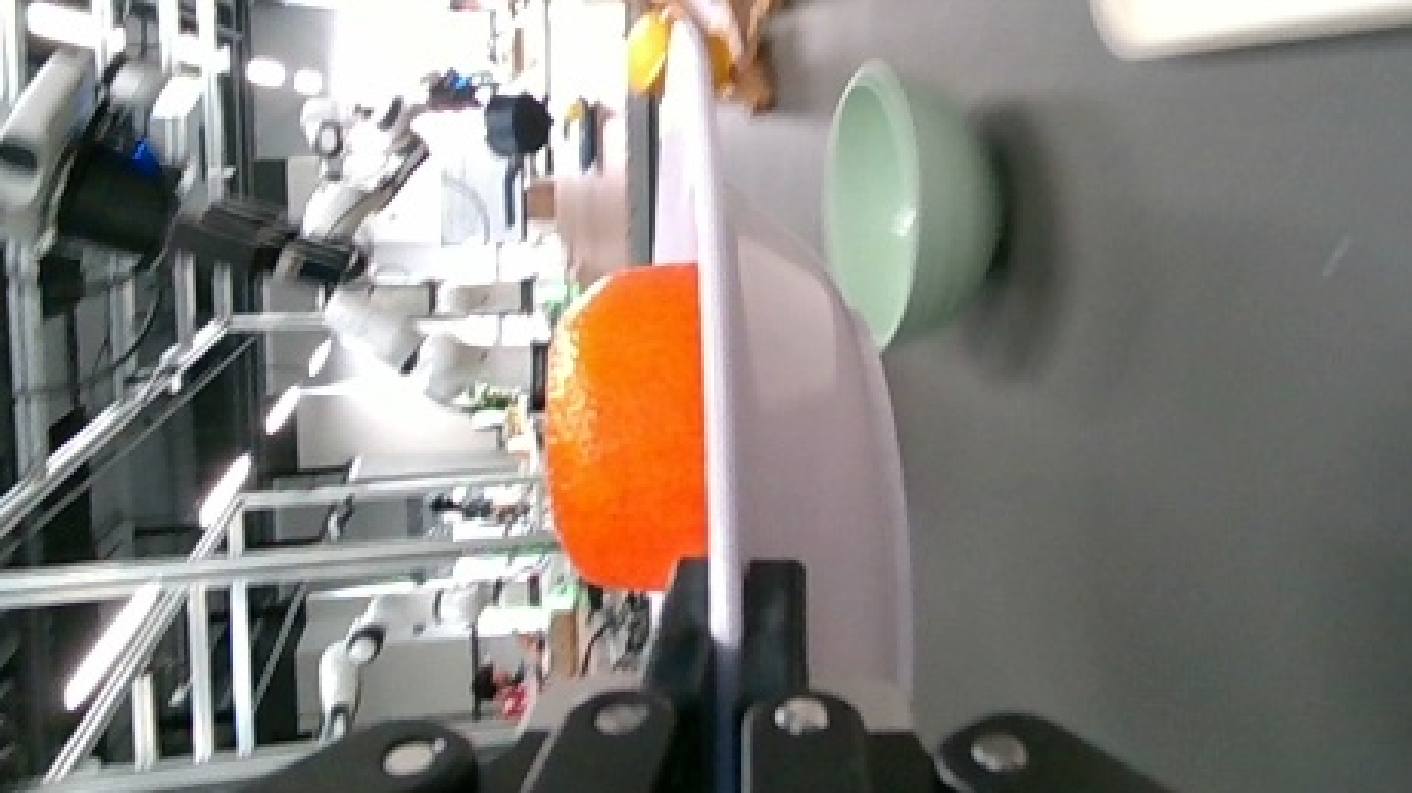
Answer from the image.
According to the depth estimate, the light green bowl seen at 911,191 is 0.512 m from the camera.
